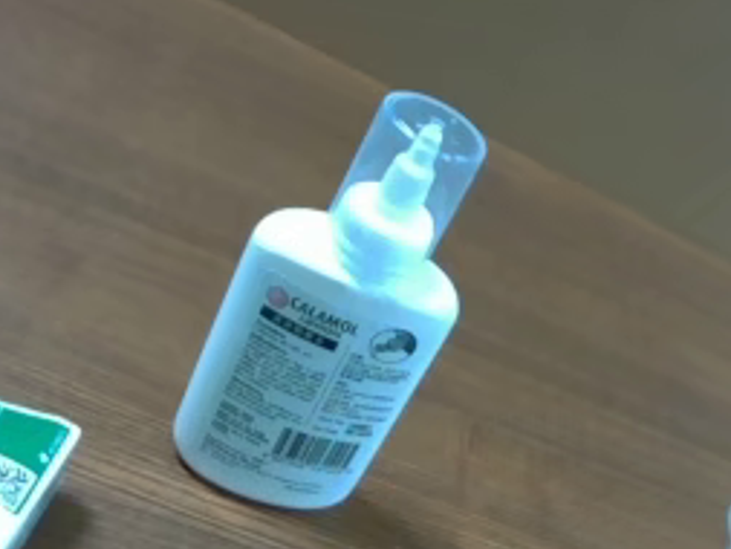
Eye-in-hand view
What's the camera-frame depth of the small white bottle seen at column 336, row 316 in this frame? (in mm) Depth: 259 millimetres.
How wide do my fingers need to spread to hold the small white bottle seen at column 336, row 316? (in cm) Just about 6.1 centimetres.
